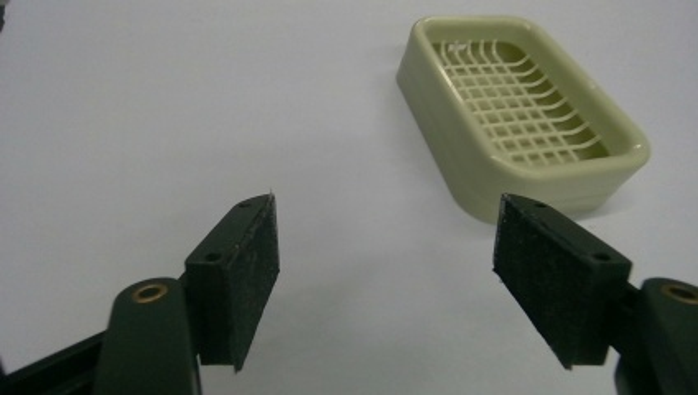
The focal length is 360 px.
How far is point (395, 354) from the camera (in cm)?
12.7
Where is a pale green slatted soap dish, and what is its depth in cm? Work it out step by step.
Location: (532, 135)
Edges: (414, 26), (588, 208)
Span in the image = √((588 - 414)² + (208 - 26)²) = 252 px
Physical span ≈ 12.9 cm
Depth = focal length × physical span / span in the image = 360 × 12.9 / 252 = 18.4 cm
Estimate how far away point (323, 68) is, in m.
0.219
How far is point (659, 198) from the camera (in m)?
0.185
